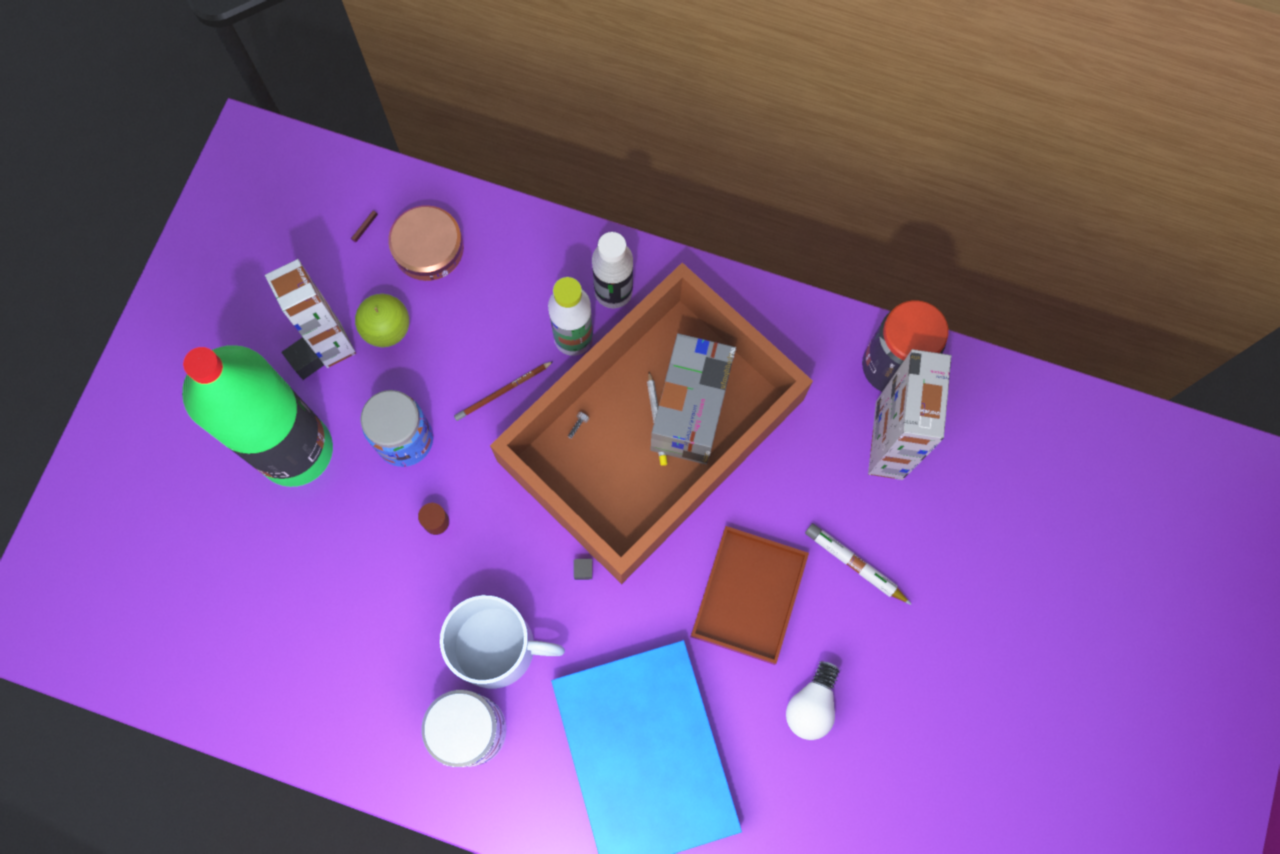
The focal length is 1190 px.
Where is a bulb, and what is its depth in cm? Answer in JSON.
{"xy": [814, 704], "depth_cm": 124.6}
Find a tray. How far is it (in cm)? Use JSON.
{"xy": [750, 595], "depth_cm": 132.2}
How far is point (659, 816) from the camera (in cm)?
122.4
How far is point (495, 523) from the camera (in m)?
1.344
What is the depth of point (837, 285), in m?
2.072
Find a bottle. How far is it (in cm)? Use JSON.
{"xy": [570, 317], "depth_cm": 128.9}
